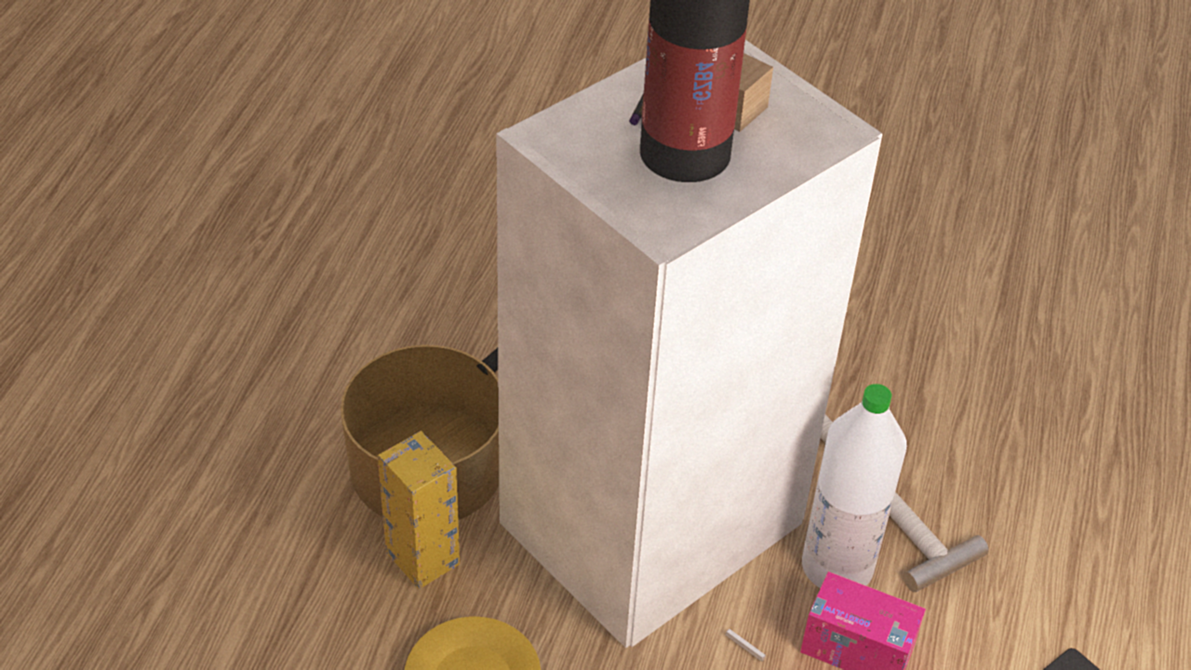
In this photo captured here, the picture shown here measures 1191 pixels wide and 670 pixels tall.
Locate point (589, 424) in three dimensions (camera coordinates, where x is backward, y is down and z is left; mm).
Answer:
(-1784, 94, 6)

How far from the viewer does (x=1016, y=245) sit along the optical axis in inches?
97.39

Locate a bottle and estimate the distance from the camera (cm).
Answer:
(855,490), 190.0 cm

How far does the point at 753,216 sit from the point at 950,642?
0.68 metres

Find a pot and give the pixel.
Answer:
[431, 406]

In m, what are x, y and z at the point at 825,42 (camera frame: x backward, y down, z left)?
(-2.792, -0.479, -0.377)

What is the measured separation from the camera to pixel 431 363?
7.082 feet

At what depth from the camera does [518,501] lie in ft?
6.62

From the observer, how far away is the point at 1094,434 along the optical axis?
2.23 meters

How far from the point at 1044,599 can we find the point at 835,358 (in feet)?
1.40

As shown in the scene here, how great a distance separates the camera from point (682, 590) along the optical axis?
1.98m

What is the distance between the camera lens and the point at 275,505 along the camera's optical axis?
210.2 cm

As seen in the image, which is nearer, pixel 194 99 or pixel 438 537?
pixel 438 537

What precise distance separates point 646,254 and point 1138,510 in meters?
0.93

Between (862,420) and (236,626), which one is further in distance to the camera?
(236,626)

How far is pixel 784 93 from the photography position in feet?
5.60

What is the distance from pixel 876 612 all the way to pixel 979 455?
35.8 centimetres

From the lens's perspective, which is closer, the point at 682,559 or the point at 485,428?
the point at 682,559

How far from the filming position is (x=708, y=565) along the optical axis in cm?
199.1
